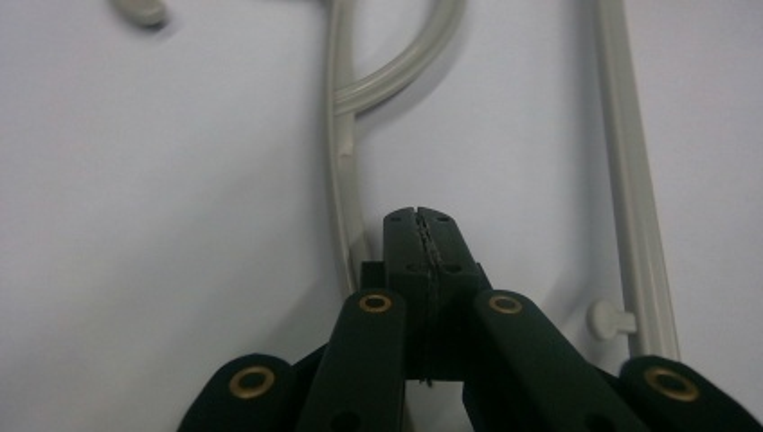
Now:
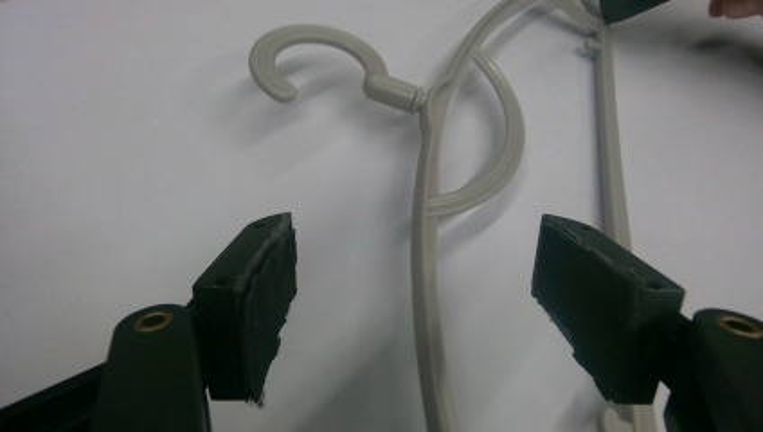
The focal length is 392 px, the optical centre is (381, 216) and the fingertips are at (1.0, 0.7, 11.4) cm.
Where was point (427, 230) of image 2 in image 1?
[334, 132]
